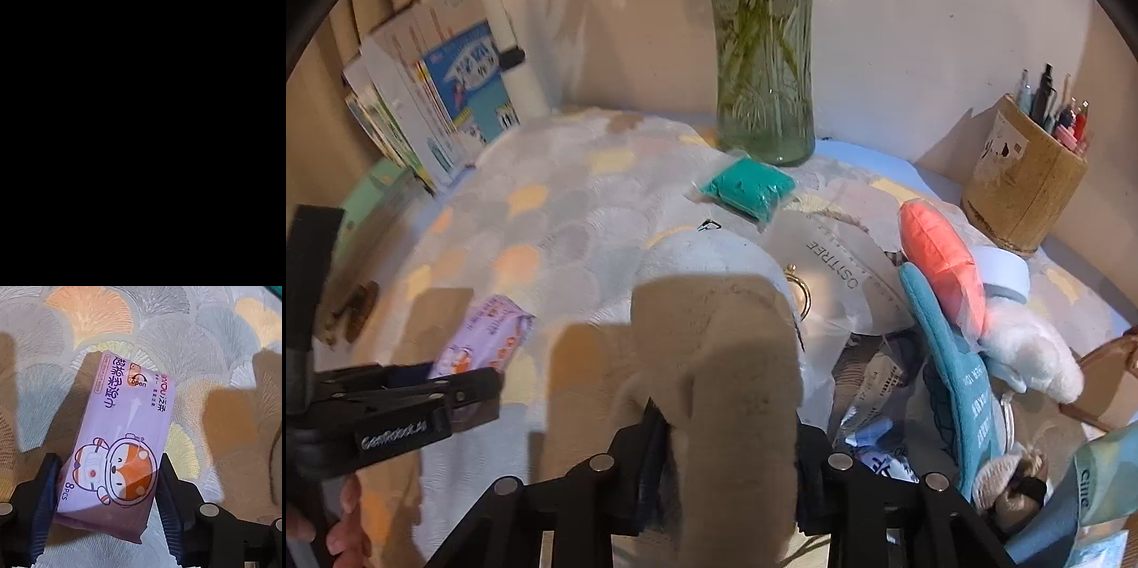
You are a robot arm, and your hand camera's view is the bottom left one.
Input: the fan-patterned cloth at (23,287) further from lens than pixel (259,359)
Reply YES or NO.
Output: NO.
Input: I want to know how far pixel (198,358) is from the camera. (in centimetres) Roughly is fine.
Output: 17 cm.
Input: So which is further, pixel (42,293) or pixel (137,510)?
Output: Pixel (42,293).
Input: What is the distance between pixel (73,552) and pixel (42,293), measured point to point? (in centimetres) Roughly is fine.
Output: 15 cm.
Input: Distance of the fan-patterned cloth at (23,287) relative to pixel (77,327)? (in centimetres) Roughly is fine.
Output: 5 cm.
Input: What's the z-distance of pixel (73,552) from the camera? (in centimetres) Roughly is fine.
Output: 12 cm.
